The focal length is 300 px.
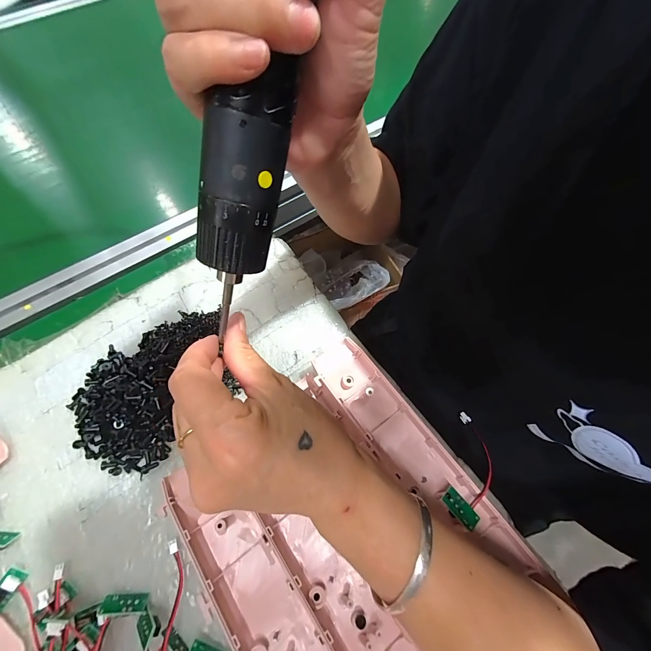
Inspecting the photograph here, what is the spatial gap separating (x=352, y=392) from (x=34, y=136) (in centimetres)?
70.0

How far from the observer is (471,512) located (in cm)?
23.3

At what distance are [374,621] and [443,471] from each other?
0.118 m

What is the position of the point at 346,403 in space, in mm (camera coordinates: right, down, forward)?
(20, 74, 287)

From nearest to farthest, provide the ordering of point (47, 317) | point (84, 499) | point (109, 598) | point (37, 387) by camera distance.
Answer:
point (109, 598)
point (84, 499)
point (37, 387)
point (47, 317)

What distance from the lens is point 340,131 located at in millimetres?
152

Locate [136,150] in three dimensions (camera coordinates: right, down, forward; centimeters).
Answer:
(-37.4, -34.5, 59.7)

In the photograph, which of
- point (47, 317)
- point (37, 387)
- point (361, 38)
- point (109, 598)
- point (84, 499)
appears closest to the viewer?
point (361, 38)

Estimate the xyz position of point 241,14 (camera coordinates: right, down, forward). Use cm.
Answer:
(-2.5, -9.2, 9.0)

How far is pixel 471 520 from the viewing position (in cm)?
23.1

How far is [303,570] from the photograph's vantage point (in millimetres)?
235

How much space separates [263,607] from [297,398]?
0.187 m

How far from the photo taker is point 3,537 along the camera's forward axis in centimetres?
24.1

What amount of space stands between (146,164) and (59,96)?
5.96 inches

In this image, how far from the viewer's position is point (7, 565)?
24.0 cm

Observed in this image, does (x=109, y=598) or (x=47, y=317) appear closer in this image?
(x=109, y=598)

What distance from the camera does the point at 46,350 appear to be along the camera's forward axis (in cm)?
31.1

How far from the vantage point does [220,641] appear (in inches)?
8.71

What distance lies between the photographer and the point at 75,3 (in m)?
0.600

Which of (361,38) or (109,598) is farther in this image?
(109,598)

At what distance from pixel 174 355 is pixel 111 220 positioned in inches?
20.28

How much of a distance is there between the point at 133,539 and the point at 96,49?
0.777 meters
